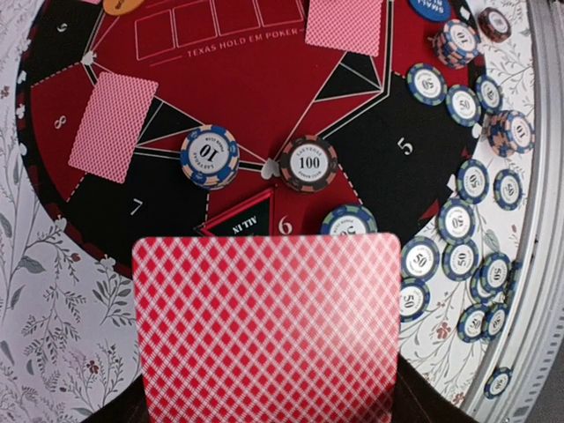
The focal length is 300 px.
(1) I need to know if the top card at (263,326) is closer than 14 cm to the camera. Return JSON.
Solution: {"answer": true}
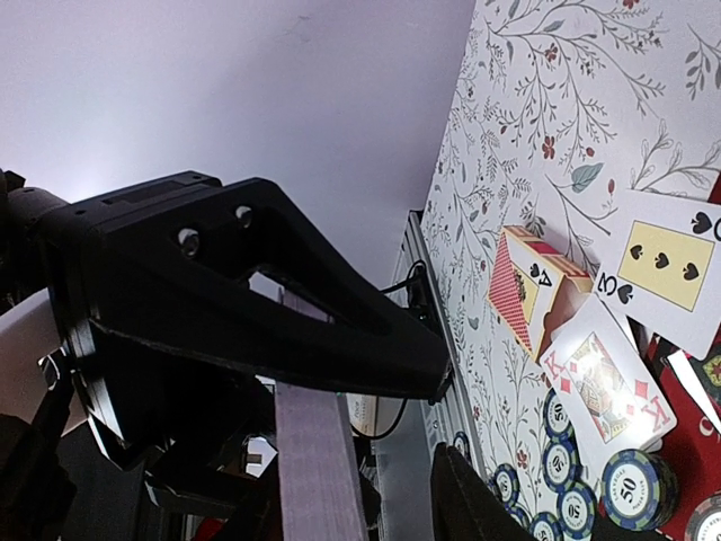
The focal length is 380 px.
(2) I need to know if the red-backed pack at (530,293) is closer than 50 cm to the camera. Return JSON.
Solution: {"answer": true}
